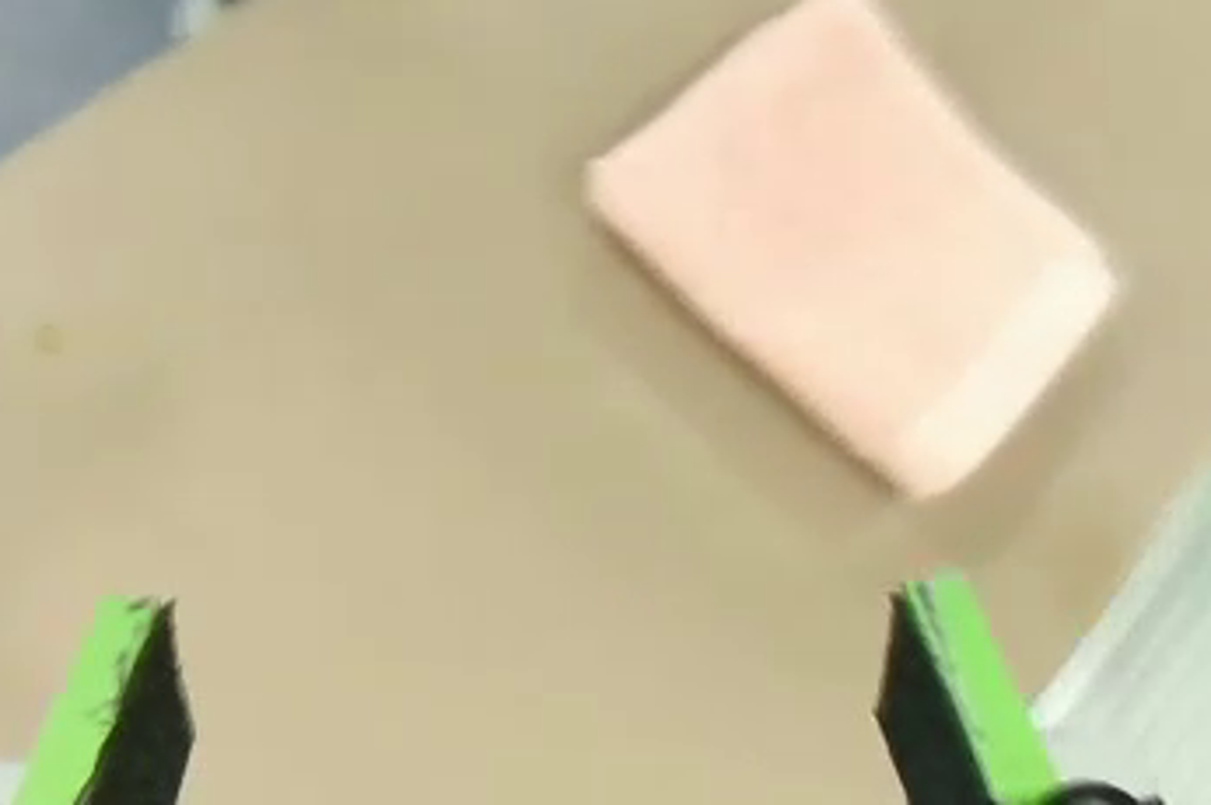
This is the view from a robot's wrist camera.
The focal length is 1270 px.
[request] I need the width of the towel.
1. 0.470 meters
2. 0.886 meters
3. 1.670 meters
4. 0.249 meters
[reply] 4
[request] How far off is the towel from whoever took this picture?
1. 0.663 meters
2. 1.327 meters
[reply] 1
